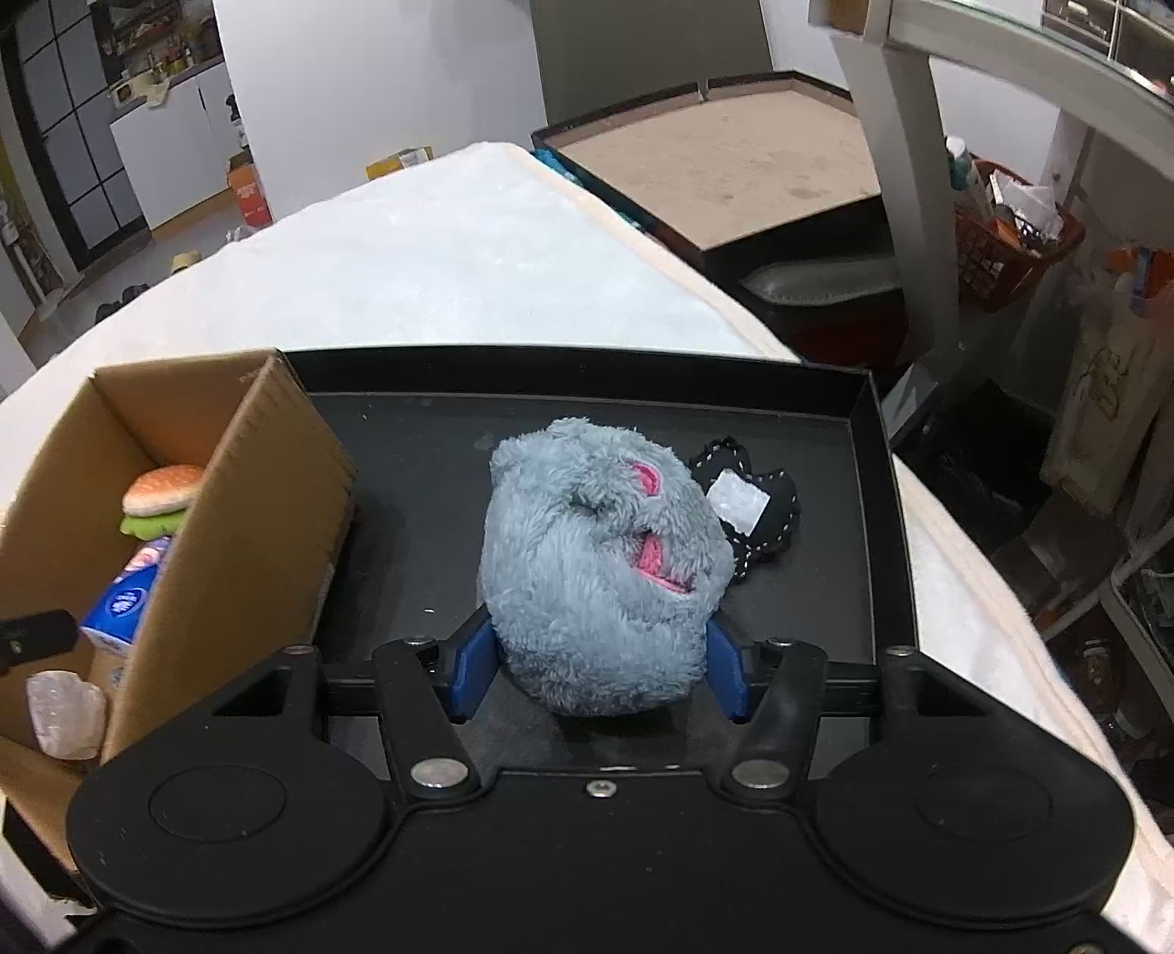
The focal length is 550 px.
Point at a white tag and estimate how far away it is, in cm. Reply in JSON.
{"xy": [735, 501], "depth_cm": 22.2}
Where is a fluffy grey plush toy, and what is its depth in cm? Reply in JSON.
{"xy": [605, 558], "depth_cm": 12.3}
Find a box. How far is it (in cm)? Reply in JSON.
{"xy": [238, 591], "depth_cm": 15.5}
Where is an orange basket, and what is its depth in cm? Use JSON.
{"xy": [996, 273], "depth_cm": 35.2}
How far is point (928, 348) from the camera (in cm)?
48.5
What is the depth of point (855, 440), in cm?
25.8
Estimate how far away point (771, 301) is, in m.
0.388
